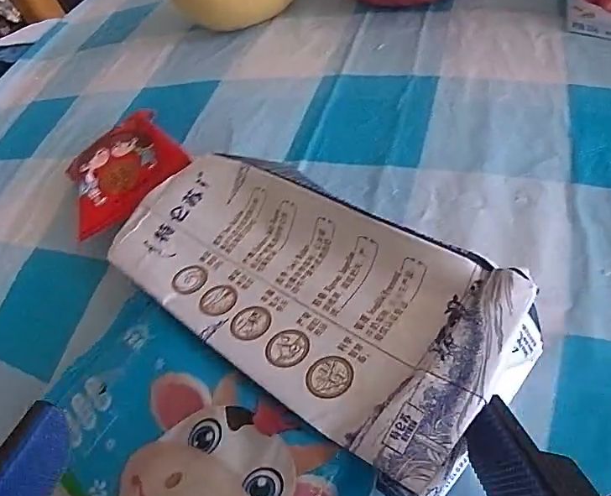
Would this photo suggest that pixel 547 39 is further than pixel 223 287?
Yes

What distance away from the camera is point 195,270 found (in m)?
0.154

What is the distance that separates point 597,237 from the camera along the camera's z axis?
147mm

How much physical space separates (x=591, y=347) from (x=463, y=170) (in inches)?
3.06

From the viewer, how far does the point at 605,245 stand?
0.144 m

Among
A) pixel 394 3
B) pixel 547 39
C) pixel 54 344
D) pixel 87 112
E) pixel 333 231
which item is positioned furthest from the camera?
pixel 87 112

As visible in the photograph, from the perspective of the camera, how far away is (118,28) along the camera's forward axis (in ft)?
1.145

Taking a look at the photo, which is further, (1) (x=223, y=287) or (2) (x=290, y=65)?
(2) (x=290, y=65)

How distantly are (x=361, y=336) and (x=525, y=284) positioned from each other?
42mm

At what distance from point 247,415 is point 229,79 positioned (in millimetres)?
186

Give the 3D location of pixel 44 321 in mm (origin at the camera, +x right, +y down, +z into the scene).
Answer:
(-107, 30, 192)

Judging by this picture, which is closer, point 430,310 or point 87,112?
point 430,310

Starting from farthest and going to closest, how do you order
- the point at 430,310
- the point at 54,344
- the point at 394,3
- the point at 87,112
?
the point at 87,112
the point at 394,3
the point at 54,344
the point at 430,310

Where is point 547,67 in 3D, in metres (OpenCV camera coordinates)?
(0.106, -0.078, 0.197)

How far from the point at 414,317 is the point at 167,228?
8.9 centimetres

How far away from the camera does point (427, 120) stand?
0.197m

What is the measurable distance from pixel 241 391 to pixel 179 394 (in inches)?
0.71

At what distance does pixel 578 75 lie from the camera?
0.190 meters

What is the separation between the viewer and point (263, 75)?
0.248 m

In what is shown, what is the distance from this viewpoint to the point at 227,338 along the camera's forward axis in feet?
0.445

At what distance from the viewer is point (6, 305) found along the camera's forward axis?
20.6cm

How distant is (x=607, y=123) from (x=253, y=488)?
176 mm

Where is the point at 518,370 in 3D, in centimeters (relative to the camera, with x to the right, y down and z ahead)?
(5.3, 3.0, 11.9)
